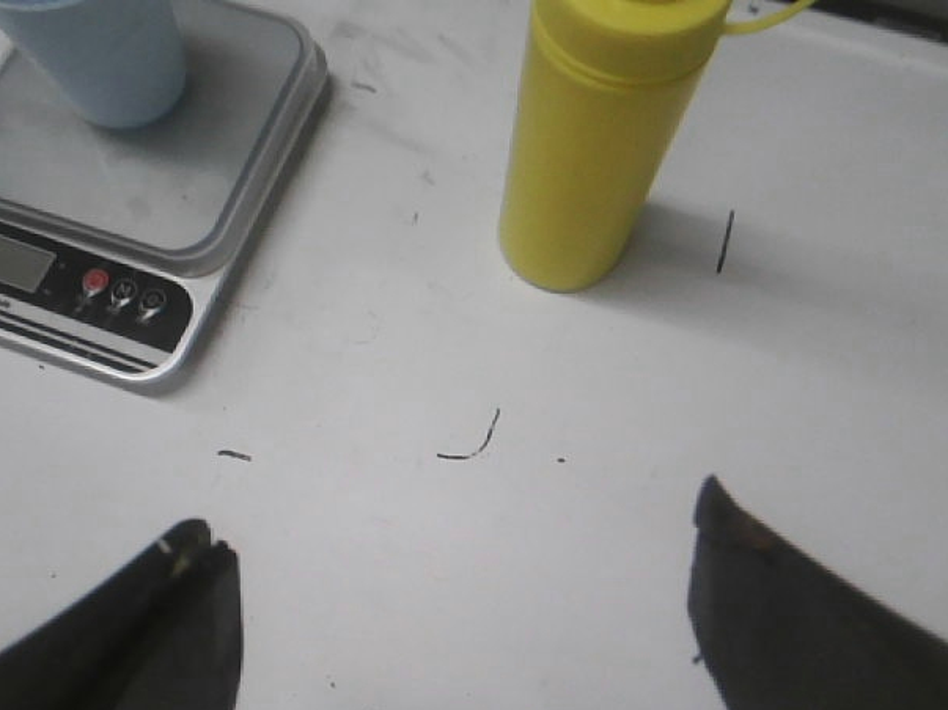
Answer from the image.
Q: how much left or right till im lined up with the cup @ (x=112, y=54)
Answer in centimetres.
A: Left 14 centimeters.
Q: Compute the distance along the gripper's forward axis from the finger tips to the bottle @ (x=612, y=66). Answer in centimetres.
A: 16 centimeters.
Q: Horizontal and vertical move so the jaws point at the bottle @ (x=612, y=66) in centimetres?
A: Right 5 centimeters / up 7 centimeters.
